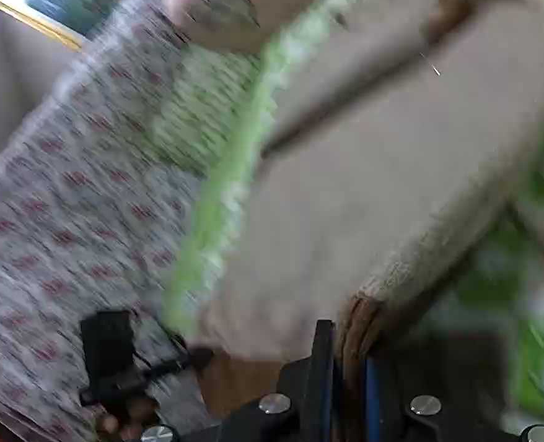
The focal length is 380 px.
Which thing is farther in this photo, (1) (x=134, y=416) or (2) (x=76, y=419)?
(2) (x=76, y=419)

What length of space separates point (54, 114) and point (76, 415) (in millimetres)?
658

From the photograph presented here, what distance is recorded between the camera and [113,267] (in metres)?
0.77

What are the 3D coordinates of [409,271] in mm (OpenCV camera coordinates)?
(47, 17, 124)

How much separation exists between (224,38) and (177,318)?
71.8cm

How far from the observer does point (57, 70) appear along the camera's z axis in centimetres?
172.5

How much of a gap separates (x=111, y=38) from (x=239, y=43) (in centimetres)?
36.1

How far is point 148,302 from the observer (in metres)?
0.75

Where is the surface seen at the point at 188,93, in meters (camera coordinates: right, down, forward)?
(-0.230, -0.331, 0.951)

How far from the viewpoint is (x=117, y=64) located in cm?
87.3

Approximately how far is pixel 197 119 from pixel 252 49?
0.788ft

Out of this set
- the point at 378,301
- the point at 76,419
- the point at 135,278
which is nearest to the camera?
the point at 378,301

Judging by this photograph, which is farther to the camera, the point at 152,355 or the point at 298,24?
the point at 298,24

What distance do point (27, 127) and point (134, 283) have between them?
47.6 cm

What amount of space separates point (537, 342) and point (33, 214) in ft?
2.93

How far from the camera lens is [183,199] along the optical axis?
0.94 meters

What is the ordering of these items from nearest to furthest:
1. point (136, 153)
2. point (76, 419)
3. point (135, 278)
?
point (76, 419)
point (135, 278)
point (136, 153)

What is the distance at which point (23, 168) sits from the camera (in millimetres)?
739

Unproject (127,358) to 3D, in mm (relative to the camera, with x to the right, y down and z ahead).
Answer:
(-174, 155, 402)

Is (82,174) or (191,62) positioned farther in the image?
(191,62)

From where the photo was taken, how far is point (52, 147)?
30.62 inches

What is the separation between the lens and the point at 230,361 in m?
0.37

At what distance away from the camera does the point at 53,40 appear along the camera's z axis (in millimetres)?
1511
